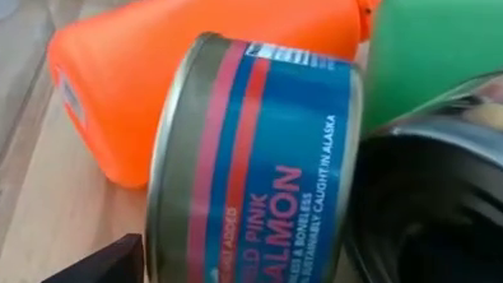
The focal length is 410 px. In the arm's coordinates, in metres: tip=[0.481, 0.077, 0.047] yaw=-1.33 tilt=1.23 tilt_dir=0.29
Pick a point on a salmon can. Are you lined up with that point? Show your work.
Salmon can: pixel (247, 190)
Spot straight below the gripper: (270, 251)
Error right in the picture ≈ -0.003 m
Error up in the picture ≈ -0.003 m
Picture right, in the arm's axes = (cos(yaw), sin(yaw)) = (cos(-1.33), sin(-1.33)) = (0.238, -0.971)
Picture up, in the arm's axes = (-sin(yaw), cos(yaw)) = (0.971, 0.238)
Move = error right * picture right + error up * picture up = -0.003 * (0.238, -0.971) + (-0.003) * (0.971, 0.238) = (-0.004, 0.002) m
New position = tip + move = (0.481, 0.077) + (-0.004, 0.002) = (0.477, 0.079) m
Length of the move = sqrt((-0.004)^2 + 0.002^2) = 0.004 m
Lined up (within 0.02 m)? 0.004 < 0.02, so yes
